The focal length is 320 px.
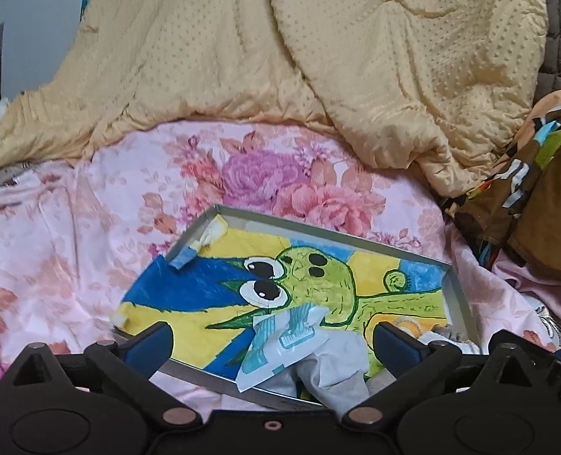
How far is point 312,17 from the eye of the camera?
609 mm

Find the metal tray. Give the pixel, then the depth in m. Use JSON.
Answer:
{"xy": [458, 295], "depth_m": 0.363}

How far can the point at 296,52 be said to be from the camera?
57.1 cm

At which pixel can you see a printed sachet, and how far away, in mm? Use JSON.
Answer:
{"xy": [284, 345], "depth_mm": 220}

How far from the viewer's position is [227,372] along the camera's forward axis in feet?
0.846

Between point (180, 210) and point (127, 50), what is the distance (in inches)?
20.12

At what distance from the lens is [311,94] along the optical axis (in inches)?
21.31

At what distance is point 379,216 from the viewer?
475mm

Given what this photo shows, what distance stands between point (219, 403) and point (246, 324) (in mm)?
94

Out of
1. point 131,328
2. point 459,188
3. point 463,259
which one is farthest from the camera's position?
point 459,188

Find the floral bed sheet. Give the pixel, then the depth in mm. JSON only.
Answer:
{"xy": [57, 232], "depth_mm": 332}

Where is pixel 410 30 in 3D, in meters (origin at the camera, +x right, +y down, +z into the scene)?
(0.320, -0.491, 0.625)

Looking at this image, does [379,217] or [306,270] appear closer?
[306,270]

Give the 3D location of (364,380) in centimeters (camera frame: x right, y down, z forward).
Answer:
(7.4, 13.2, 24.6)

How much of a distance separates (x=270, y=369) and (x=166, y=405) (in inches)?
6.58

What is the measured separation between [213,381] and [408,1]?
2.918ft

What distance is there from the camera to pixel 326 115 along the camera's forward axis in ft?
1.744

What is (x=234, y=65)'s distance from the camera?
553mm

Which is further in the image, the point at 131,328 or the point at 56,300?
the point at 56,300

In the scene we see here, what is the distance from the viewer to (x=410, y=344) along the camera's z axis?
0.105 m
